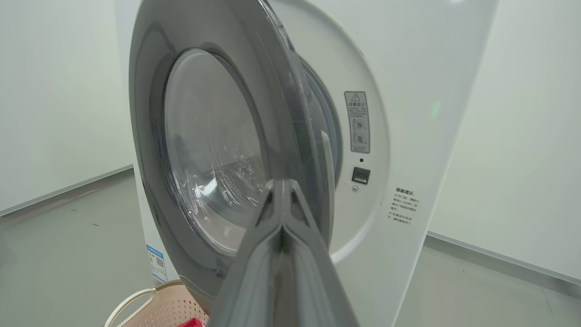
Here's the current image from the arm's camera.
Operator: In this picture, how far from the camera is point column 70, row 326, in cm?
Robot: 53.2
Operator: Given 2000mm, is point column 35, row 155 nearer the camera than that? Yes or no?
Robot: Yes.
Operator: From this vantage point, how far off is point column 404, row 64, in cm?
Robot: 30.3
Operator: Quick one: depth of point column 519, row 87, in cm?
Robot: 75.1
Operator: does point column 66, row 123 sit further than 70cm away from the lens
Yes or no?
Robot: Yes.
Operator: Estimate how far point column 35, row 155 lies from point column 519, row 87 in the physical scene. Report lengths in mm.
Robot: 1609
